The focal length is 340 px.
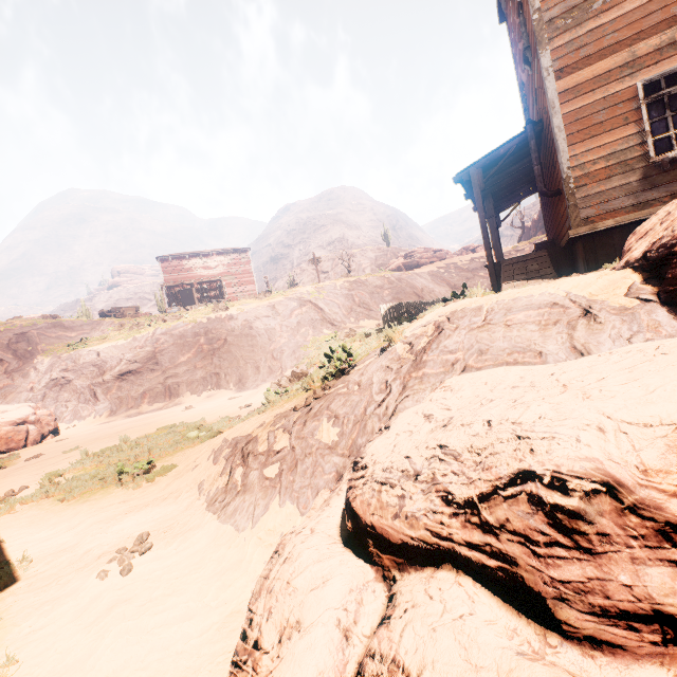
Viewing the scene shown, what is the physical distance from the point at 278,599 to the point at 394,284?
27930 millimetres

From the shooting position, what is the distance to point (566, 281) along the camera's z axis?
4.16m

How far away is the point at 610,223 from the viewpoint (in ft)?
21.6

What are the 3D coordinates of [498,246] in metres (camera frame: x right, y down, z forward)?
(5.69, -3.25, 12.02)

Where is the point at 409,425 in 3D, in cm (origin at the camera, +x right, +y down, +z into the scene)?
(64, 78, 303)

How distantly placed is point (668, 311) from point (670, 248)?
0.67 metres

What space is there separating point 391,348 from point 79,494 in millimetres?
7139

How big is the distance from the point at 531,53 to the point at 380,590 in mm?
11355

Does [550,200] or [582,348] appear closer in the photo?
[582,348]

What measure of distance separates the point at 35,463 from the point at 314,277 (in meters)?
47.5

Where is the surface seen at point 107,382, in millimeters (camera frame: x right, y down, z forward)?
(-14392, 2734, 21078)

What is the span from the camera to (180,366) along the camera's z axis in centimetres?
2181

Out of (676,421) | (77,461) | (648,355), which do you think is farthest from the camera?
(77,461)

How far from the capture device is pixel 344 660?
160 cm

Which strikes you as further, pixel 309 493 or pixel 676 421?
pixel 309 493

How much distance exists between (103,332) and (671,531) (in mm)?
35257

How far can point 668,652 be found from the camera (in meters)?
1.20

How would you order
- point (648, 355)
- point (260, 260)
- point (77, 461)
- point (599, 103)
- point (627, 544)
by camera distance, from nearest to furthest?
point (627, 544)
point (648, 355)
point (599, 103)
point (77, 461)
point (260, 260)

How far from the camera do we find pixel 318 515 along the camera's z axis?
2912mm

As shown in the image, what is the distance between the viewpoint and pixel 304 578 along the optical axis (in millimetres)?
2131

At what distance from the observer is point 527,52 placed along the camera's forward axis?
8.36 meters

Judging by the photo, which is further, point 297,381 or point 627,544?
point 297,381

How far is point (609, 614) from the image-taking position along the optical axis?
1.23 metres
